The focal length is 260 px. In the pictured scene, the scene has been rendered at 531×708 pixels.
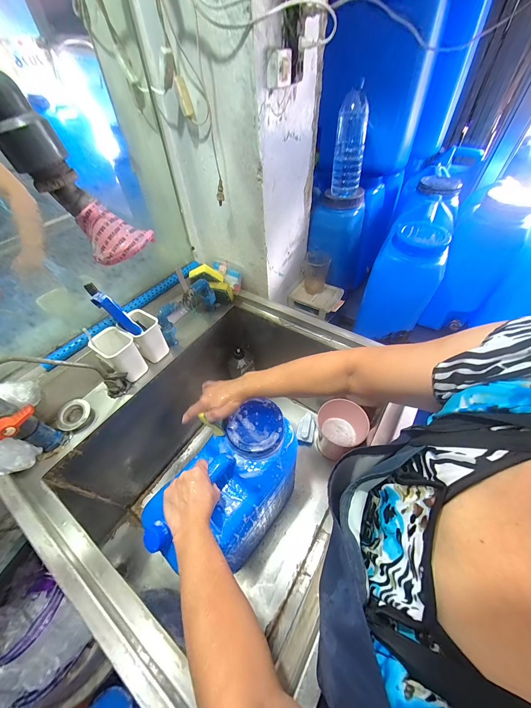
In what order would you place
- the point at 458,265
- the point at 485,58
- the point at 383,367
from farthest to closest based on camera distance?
the point at 485,58 > the point at 458,265 > the point at 383,367

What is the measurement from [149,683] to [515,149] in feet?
6.095

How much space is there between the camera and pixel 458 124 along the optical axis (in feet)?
4.816

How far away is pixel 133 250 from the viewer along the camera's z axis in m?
0.277

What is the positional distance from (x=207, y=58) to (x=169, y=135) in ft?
0.643

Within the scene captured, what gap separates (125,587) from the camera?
1.307 feet

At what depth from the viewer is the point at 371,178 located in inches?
34.92

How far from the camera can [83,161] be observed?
1.905 meters

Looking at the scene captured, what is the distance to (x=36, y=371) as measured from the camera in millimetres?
589

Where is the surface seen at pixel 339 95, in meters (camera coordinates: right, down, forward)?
(0.197, -0.691, 0.685)

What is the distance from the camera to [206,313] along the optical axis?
2.674 ft

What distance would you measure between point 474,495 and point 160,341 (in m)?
0.653

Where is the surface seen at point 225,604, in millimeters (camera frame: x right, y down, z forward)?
(-43, 272, 278)

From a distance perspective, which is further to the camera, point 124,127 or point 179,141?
point 124,127

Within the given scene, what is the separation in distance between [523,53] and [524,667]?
86.44 inches

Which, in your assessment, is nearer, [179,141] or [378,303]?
[179,141]

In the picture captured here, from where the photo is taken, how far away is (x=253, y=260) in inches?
29.46

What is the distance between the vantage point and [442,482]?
0.203 metres

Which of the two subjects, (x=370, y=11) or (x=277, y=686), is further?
(x=370, y=11)

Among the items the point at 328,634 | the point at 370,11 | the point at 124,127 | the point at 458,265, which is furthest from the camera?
the point at 458,265

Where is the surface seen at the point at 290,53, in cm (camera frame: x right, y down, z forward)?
(4.3, -52.6, 44.9)

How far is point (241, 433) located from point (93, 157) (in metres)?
2.503

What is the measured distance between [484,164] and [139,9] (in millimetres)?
1393
